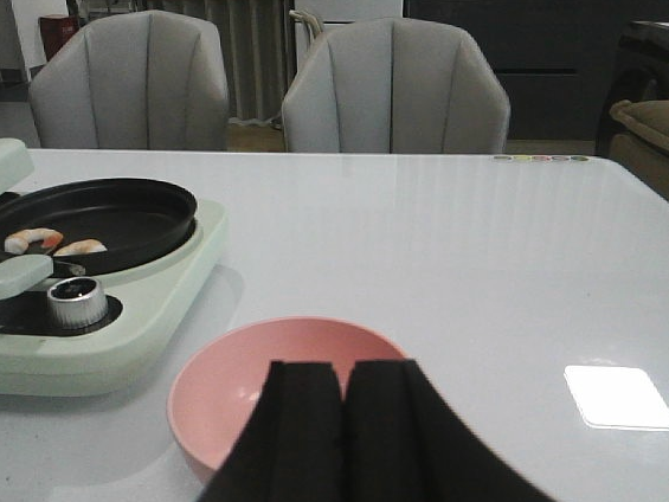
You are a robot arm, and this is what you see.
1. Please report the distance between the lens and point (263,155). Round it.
91 centimetres
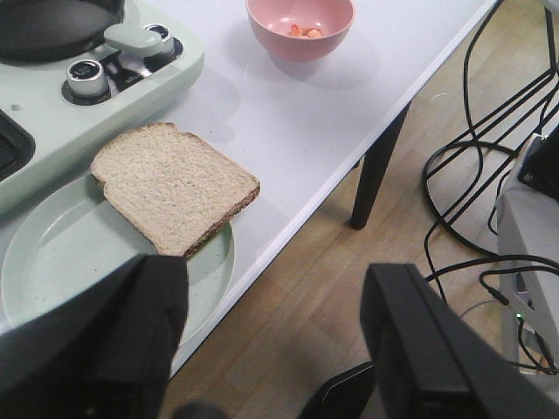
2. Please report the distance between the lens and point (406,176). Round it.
147 centimetres
